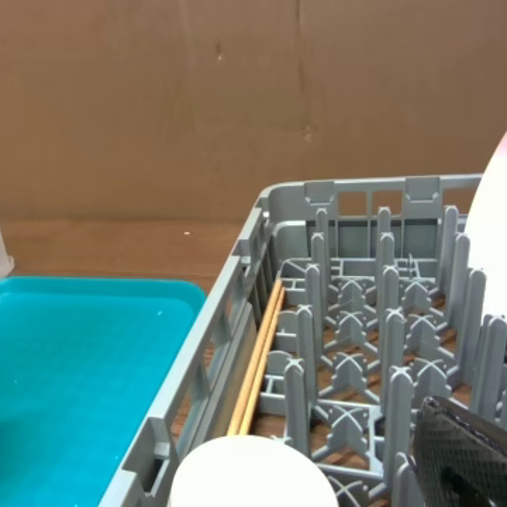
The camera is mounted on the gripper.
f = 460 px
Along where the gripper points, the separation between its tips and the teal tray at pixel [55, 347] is 0.295 metres.
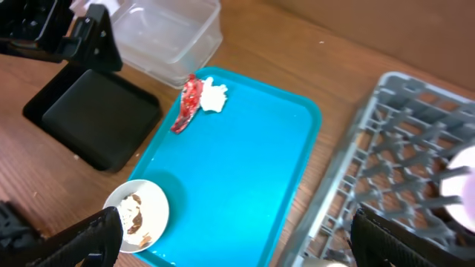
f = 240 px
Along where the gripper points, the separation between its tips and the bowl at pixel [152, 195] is 0.292 metres.
